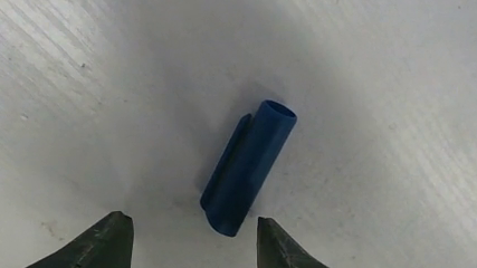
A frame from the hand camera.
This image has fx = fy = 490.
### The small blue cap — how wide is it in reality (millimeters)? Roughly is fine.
15 mm

